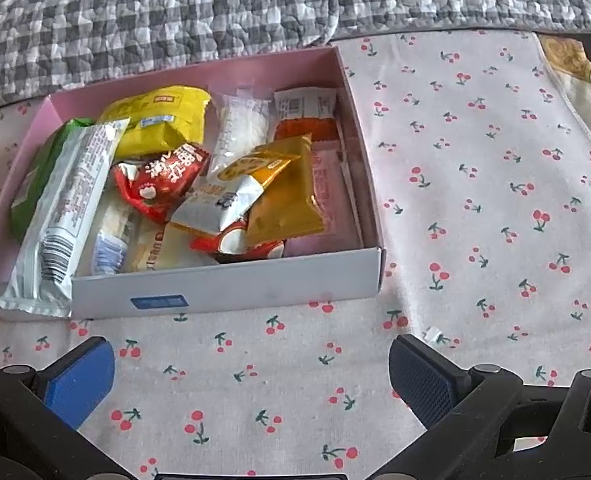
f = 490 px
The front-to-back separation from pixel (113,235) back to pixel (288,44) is 0.11 m.
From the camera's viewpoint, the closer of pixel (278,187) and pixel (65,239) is pixel (65,239).
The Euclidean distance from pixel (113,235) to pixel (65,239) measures 0.06 m.
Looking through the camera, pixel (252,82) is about 0.38 m away.
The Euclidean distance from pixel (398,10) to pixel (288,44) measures 0.11 m.
